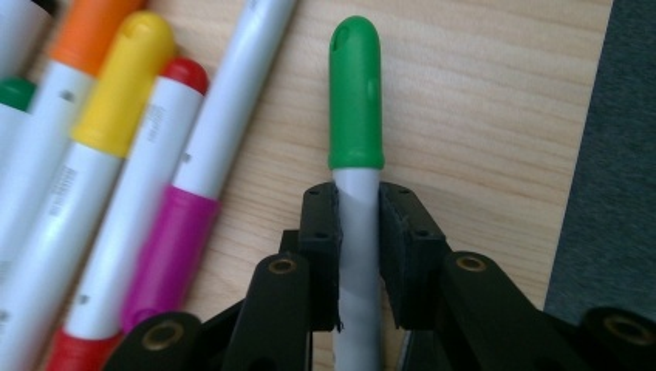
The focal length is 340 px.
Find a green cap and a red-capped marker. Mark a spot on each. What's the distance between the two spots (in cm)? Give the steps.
Green cap: at (356, 110), depth: about 8.5 cm
Red-capped marker: at (87, 339), depth: about 9.8 cm
Offset across the image: about 10.1 cm
Depth offset = 9.8 - 8.5 = 1.3 cm
Straight-line distance = sqrt(offset across the image^2 + depth offset^2) = sqrt(10.1^2 + 1.3^2) = 10.2 cm
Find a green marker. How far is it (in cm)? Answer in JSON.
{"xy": [356, 159], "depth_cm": 8.5}
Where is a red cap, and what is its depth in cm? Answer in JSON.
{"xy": [183, 70], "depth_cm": 10.6}
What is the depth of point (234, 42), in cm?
10.6
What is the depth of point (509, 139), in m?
0.117
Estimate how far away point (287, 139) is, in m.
0.117
